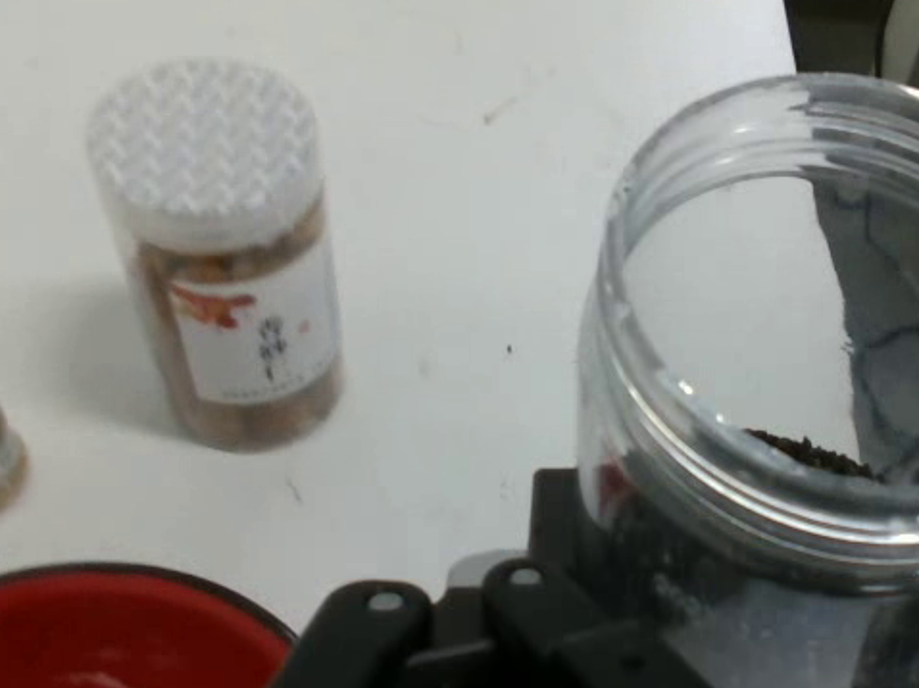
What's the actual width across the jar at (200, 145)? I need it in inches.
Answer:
It's about 2.4 inches across.
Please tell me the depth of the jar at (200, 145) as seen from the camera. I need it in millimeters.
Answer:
The depth is 332 millimeters.
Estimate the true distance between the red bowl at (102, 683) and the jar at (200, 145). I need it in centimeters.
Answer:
roughly 15.4 centimeters
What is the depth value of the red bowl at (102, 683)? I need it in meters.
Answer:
About 0.327 meters.
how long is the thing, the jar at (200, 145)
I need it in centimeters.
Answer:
I make the jar at (200, 145) about 13.1 centimeters.
